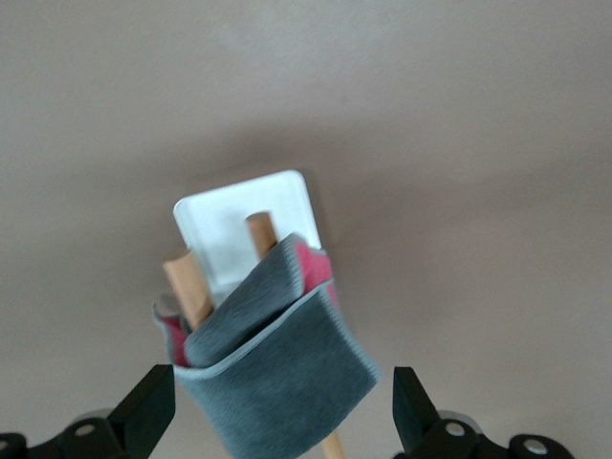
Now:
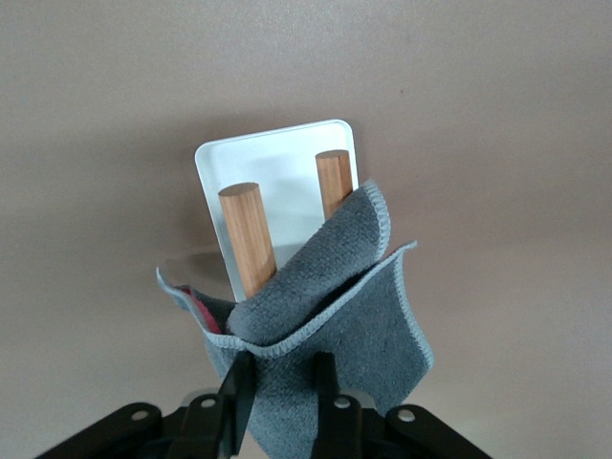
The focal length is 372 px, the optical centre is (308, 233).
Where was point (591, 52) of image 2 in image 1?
[510, 94]
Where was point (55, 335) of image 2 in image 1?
[74, 359]
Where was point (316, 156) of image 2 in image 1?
[247, 218]
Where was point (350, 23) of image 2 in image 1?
[292, 92]
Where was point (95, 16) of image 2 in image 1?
[89, 108]
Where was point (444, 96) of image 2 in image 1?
[382, 141]
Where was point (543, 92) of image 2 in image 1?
[473, 130]
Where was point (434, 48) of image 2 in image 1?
[368, 104]
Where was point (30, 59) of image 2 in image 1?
[43, 144]
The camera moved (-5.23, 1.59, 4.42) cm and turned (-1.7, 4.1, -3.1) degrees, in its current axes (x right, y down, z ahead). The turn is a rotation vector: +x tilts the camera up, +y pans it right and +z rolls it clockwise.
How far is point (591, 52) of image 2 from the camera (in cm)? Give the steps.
Same point in image 1: (510, 94)
Lens distortion: small
Corrected for the turn = (510, 94) rotated by (1.7, -4.1, 3.1) degrees = (486, 97)
Parallax in x = 486 - 591 = -105 px
Pixels from centre = 486 - 308 = 178 px
Depth = (focal length * move right - pixels from centre * move ahead) / parallax = (372 * (-5.23) - 178 * 4.42) / (-105) = (-1945.56 - 786.76) / (-105) = -2732.32 / (-105) = 26.0 cm
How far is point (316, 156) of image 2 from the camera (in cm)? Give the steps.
Same point in image 1: (247, 218)
Lens distortion: small
Corrected for the turn = (247, 218) rotated by (1.7, -4.1, 3.1) degrees = (220, 203)
Parallax in x = 220 - 316 = -96 px
Pixels from centre = 220 - 308 = -88 px
Depth = (focal length * move right - pixels from centre * move ahead) / parallax = (372 * (-5.23) - (-88) * 4.42) / (-96) = (-1945.56 - (-388.96)) / (-96) = -1556.6 / (-96) = 16.2 cm
